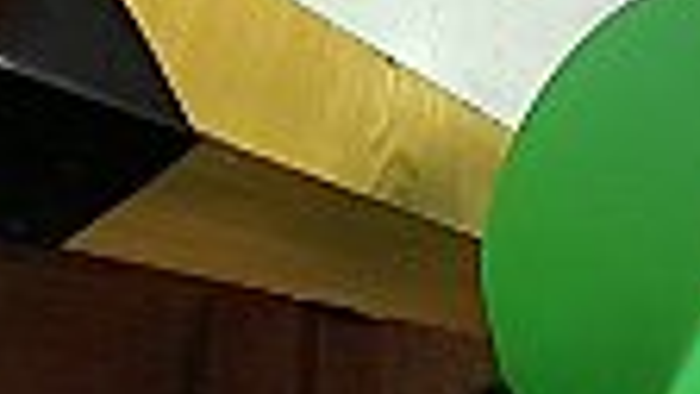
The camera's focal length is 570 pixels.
<question>How big is the depth gap between point [459, 28] and point [215, 15]?</question>
<answer>Approximately 100 mm.</answer>
<question>Estimate how far from the lens point [265, 209] is.</question>
<answer>Approximately 201 mm.</answer>
<question>how far is it point [628, 15] to point [459, 28]</question>
<answer>Approximately 165 mm.</answer>
<question>Depth estimate for point [140, 3], please.</question>
<answer>Approximately 149 mm.</answer>
<question>Depth of point [634, 334] from the viewer?</question>
<answer>Approximately 73 mm.</answer>
